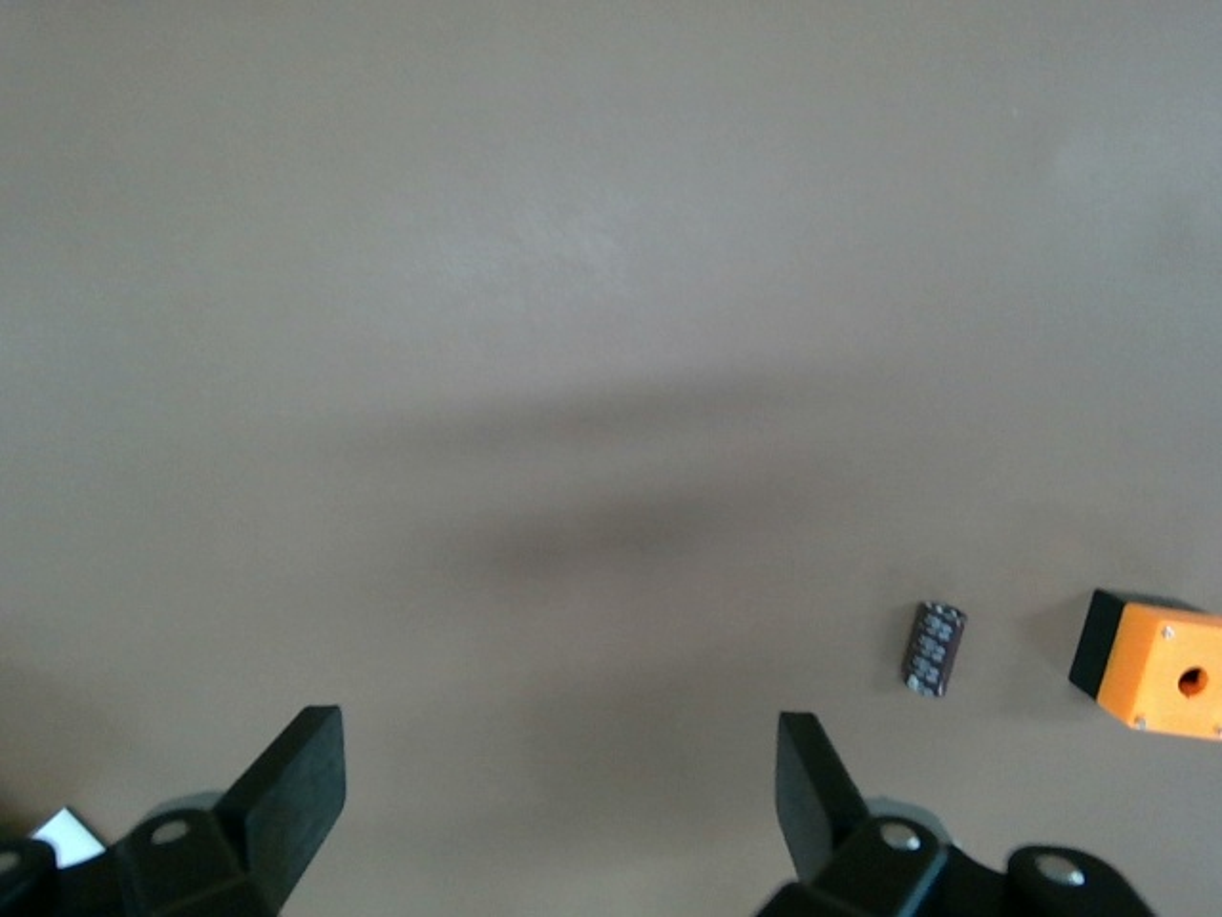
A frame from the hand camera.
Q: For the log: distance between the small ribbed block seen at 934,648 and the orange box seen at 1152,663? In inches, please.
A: That's roughly 5.4 inches.
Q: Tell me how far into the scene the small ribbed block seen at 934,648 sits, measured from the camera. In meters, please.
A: Estimated at 0.523 meters.
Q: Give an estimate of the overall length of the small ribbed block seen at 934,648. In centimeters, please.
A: around 6.8 centimeters
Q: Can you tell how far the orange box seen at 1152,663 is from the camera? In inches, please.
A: It's 19.3 inches away.
